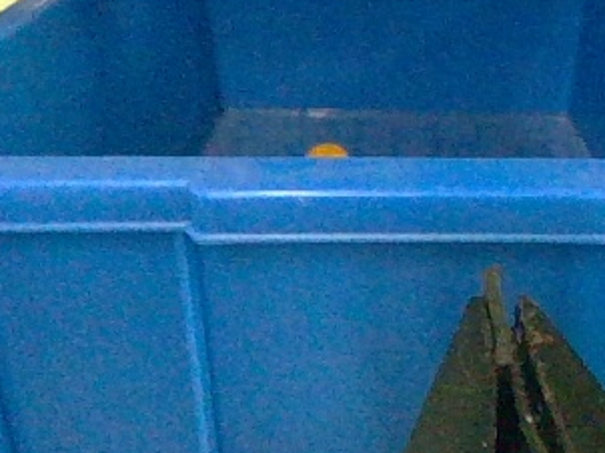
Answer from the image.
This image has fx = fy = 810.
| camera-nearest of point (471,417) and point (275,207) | point (471,417) |
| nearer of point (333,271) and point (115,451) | point (333,271) |
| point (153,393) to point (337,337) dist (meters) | 0.060 |
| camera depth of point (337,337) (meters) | 0.242 |
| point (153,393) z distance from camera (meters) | 0.261 |
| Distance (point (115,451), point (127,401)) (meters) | 0.023 |
